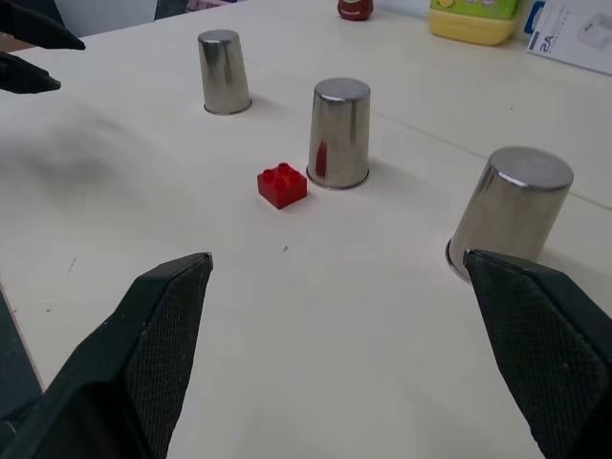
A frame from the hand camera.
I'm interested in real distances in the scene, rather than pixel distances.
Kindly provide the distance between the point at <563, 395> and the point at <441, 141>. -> The distance is about 0.350 metres.
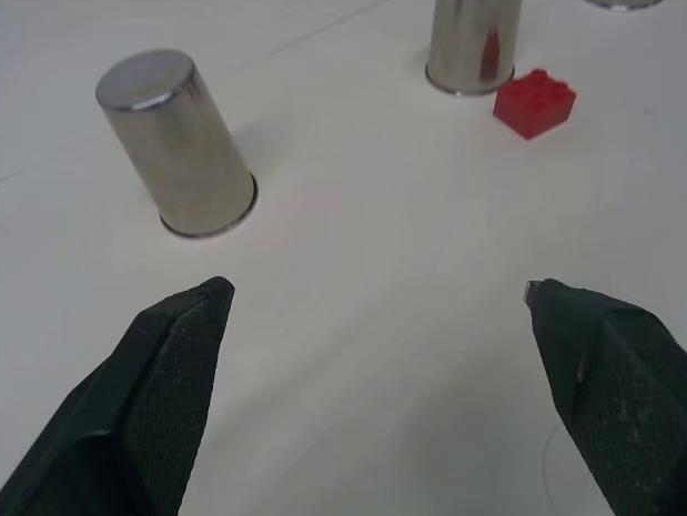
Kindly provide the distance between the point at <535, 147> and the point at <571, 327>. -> The distance is about 0.207 metres.
